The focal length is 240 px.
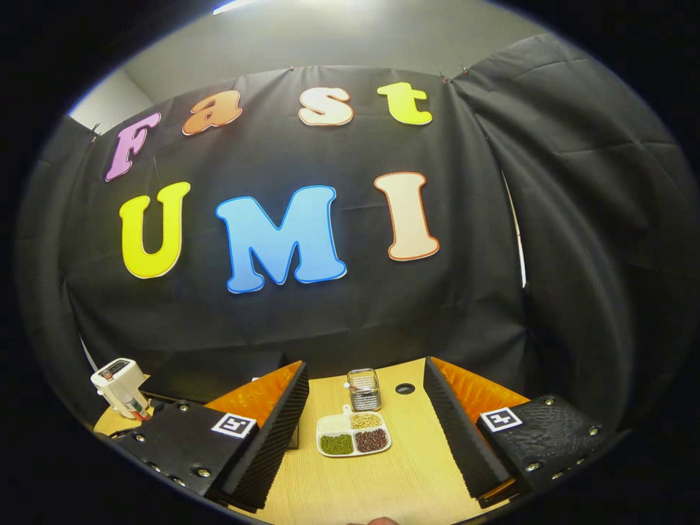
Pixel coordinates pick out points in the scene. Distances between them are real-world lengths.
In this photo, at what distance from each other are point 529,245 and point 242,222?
886mm

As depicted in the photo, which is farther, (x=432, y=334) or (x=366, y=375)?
(x=432, y=334)

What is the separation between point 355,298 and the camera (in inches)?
25.63

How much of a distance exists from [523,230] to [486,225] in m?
0.14

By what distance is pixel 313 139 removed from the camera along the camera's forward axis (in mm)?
605

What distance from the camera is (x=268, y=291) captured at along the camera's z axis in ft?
1.99

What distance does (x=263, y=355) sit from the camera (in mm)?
510

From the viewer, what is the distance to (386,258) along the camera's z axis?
660 millimetres

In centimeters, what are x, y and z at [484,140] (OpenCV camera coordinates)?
(49.6, -52.6, 65.1)

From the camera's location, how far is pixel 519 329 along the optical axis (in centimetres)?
66.6

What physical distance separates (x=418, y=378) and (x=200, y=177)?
948mm

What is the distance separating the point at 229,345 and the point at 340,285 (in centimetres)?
40.1

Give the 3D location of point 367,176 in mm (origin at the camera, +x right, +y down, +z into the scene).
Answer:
(50, -284, 637)

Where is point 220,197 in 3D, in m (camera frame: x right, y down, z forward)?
(-0.370, -0.210, 0.568)

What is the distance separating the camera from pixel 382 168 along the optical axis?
64.3 cm

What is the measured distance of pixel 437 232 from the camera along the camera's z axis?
0.68 m

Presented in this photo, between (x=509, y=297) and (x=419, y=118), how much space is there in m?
0.79

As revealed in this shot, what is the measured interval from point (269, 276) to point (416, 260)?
1.408ft

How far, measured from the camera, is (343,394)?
1.852ft
